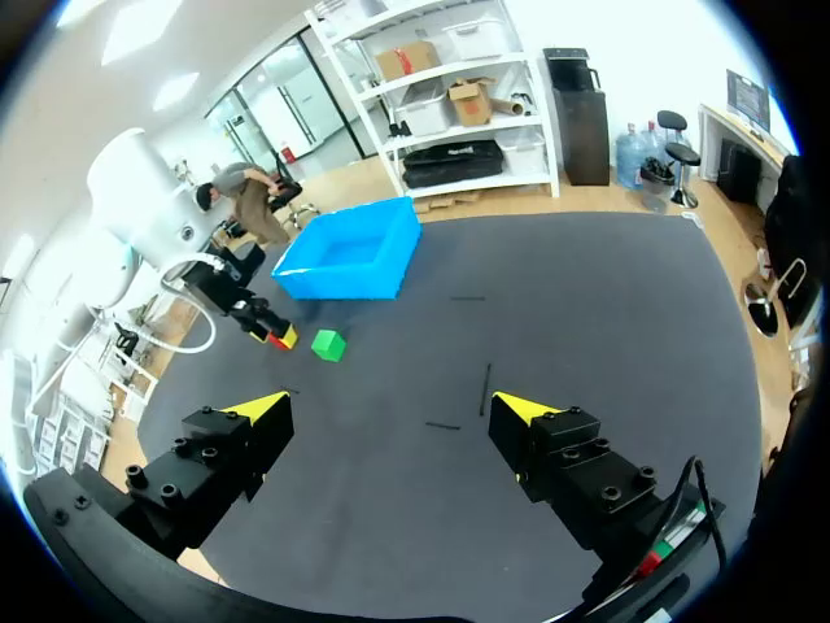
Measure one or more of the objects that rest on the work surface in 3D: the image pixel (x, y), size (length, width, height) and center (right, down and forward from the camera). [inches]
- green cube: [328, 344], [1.4, 1.3, 1.1], [-4.4, 2.0, 13.9] in

